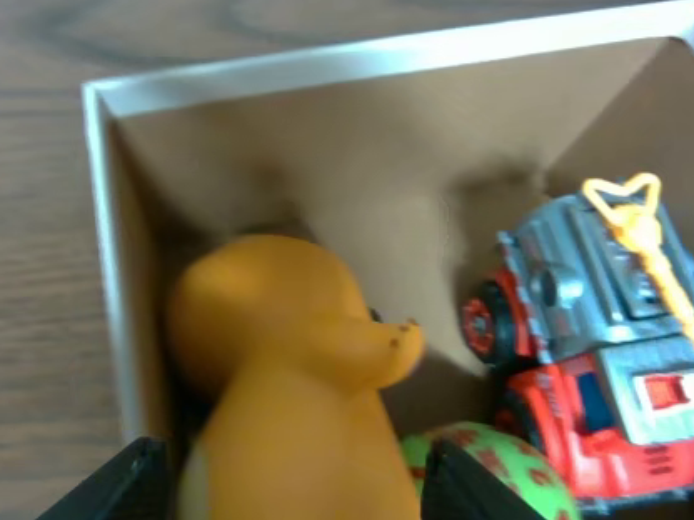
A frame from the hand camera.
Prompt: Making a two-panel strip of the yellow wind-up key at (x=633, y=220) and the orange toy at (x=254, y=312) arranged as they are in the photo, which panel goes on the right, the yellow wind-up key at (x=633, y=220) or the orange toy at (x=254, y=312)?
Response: The yellow wind-up key

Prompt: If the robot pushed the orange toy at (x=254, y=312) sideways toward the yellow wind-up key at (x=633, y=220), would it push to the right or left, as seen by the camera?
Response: Right

